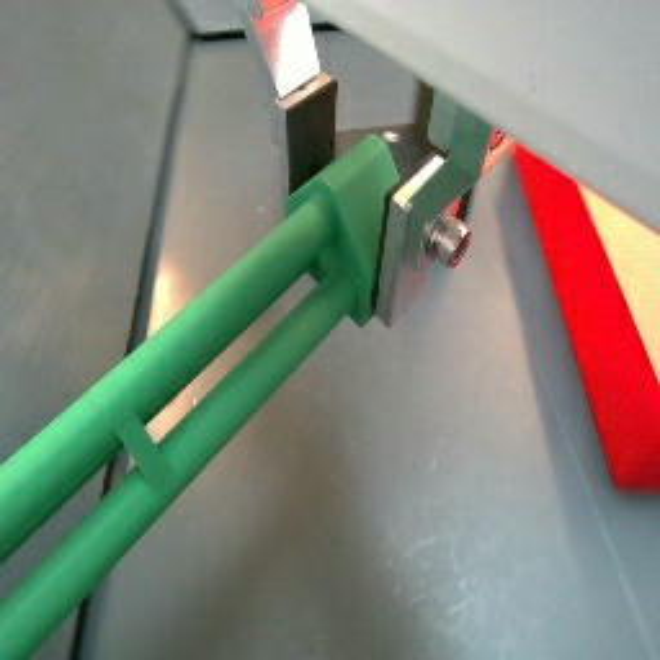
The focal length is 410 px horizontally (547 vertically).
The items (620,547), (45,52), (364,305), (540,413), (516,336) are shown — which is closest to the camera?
(364,305)

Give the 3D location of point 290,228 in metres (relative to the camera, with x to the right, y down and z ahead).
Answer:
(-0.010, -0.024, 0.126)

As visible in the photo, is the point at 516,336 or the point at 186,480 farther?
the point at 516,336

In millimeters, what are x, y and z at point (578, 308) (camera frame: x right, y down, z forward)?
(155, -11, 242)

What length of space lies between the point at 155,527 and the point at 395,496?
0.403 feet

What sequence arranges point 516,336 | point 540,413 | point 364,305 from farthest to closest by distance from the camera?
point 516,336 → point 540,413 → point 364,305

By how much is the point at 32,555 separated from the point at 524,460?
0.239 meters

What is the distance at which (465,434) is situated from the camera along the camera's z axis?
0.223 metres

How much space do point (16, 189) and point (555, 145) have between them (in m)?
0.279

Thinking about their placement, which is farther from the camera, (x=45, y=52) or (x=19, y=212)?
(x=45, y=52)

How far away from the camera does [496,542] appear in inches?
7.70

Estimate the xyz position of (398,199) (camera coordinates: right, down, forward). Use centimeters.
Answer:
(2.1, -2.8, 11.2)

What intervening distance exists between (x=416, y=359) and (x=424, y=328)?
0.064ft

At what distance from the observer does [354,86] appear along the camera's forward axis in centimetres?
40.4

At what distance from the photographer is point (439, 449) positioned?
22.0 cm

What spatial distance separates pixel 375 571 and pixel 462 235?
131 millimetres

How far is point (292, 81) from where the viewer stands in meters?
0.135

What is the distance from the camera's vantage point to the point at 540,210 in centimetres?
29.4

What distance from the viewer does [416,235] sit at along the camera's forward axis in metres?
0.118

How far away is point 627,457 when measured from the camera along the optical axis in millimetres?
197

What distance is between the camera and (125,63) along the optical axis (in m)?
0.355

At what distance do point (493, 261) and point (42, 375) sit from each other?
28.1 centimetres

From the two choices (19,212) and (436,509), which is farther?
(19,212)
